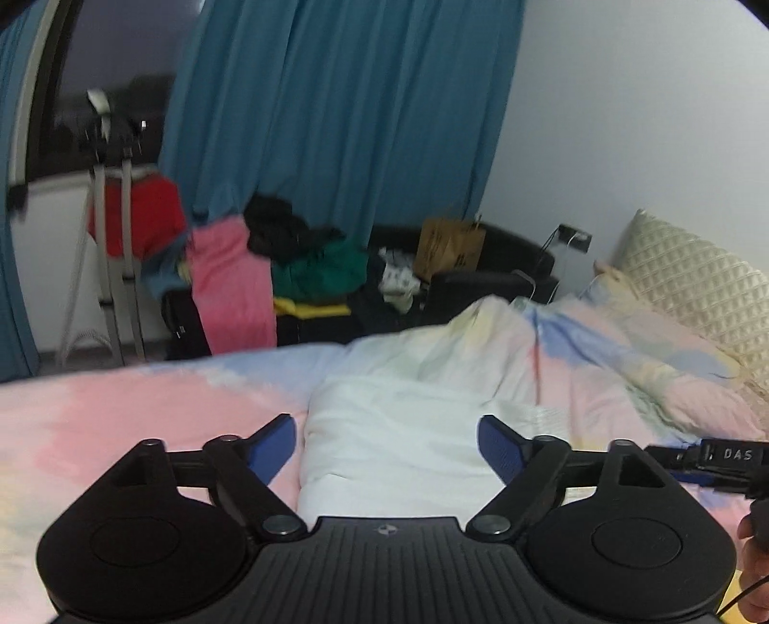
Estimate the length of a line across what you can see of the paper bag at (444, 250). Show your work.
Physical size ~ 30.3 cm
Edge pixels: (418, 245), (479, 258)
Size in pixels = sqrt((479 - 418)**2 + (258 - 245)**2) = 62 px
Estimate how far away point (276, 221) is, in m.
1.340
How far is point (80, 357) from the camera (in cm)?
129.9
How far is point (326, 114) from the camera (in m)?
1.357
